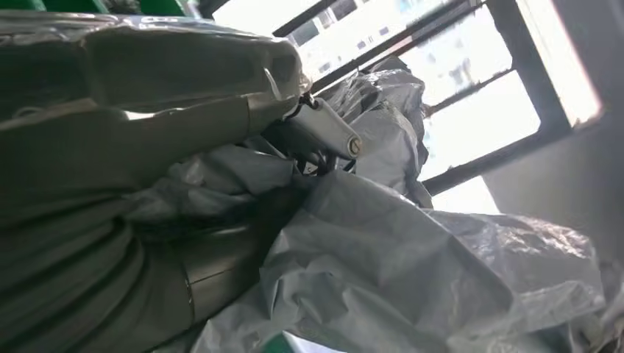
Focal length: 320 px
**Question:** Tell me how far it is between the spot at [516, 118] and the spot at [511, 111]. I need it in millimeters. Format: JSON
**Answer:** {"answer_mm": 44}

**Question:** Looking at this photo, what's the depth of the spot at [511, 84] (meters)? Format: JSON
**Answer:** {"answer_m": 1.585}

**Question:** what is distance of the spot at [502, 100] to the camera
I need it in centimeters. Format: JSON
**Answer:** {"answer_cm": 160.8}

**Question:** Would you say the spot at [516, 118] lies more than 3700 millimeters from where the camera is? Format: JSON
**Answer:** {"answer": false}

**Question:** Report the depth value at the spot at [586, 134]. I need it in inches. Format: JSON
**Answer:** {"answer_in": 60.2}

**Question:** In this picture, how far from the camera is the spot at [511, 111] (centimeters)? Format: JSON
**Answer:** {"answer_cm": 160.9}

